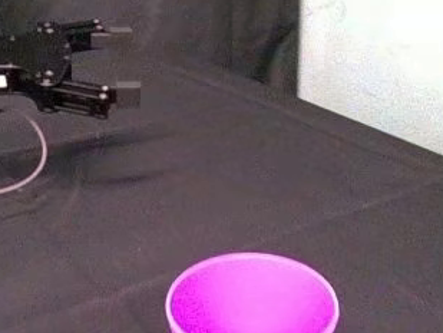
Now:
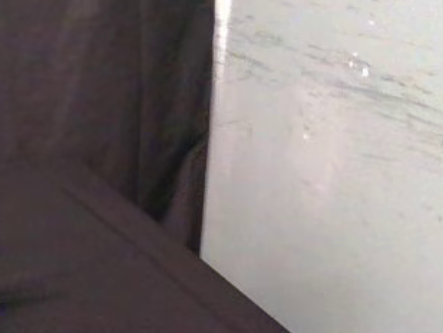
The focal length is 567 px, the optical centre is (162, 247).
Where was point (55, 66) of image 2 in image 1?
out of view
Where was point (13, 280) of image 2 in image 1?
[135, 125]
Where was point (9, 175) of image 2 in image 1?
[114, 64]
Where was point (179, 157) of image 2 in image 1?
[272, 48]
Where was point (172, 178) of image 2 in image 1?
[266, 71]
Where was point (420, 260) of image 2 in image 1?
out of view
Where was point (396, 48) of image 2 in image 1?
out of view
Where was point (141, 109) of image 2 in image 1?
out of view
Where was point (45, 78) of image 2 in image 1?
out of view
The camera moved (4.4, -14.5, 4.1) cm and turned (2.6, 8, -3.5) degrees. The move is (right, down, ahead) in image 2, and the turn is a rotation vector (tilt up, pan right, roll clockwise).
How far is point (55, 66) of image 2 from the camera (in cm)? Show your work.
Match in image 1: out of view, so can't triangulate
Depth ≈ 83.0 cm
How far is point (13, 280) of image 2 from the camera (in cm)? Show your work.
Match in image 1: (135, 125)
Lens distortion: small
Corrected for the turn = (135, 125) rotated by (-2.6, -8, 3.5) degrees = (62, 146)
Shift in y = 146 − 280 = -134 px
Pixels from centre = 146 − 247 = -101 px
Depth = (focal length × move down − pixels from centre × move ahead) / shift = (567 × (-14.5) − (-101) × 4.1) / (-134) = (-8221.5 − (-414.1)) / (-134) = -7807.4 / (-134) = 58.3 cm
